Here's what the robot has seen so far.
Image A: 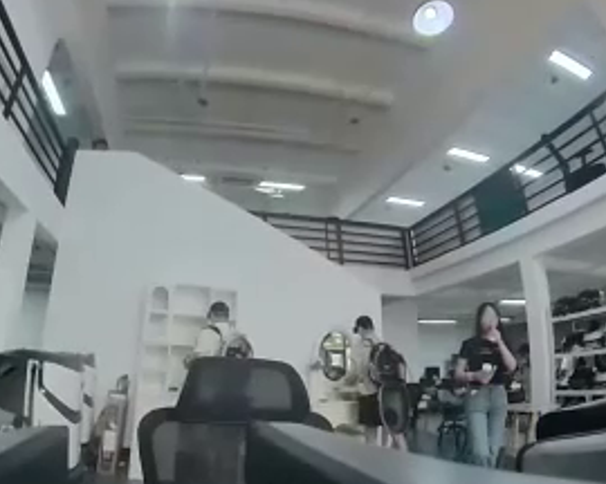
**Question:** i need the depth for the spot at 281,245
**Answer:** 4.17 m

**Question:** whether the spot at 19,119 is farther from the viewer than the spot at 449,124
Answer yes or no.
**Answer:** no

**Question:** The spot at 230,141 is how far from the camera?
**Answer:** 7.40 m

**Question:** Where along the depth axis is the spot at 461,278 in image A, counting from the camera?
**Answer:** 5.56 m

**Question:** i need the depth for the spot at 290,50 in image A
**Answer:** 5.81 m

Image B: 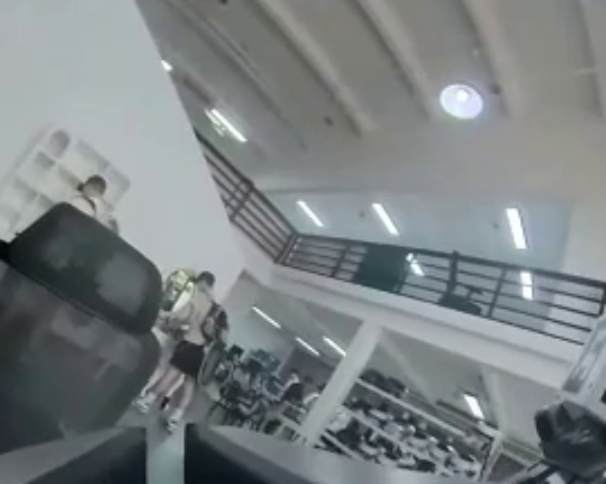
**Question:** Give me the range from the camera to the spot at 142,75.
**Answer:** 3.14 m

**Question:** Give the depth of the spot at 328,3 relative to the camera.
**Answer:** 5.18 m

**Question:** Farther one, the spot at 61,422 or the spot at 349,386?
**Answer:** the spot at 349,386

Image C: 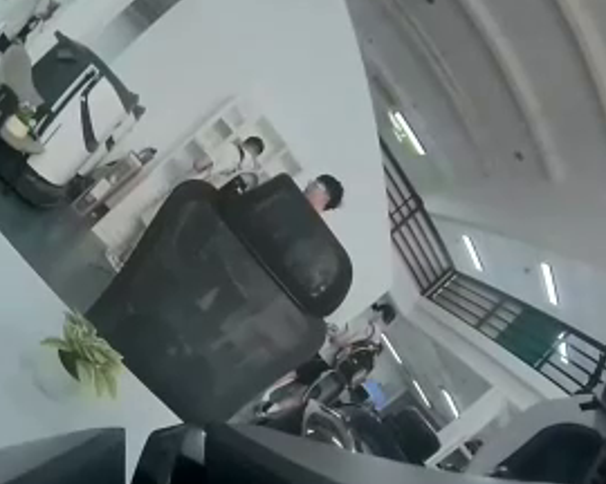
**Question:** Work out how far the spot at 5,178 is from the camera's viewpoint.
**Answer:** 1.54 m

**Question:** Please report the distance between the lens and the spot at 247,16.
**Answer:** 3.14 m

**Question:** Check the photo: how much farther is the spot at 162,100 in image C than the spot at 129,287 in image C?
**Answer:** 2.38 m

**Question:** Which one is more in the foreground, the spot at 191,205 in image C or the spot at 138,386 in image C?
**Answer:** the spot at 138,386 in image C

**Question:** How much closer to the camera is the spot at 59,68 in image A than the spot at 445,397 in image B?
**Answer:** 1.48 m

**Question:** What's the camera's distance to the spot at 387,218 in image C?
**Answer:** 4.15 m

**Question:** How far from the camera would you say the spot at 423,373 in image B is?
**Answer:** 5.88 m

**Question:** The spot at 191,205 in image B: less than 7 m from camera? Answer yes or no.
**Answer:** yes

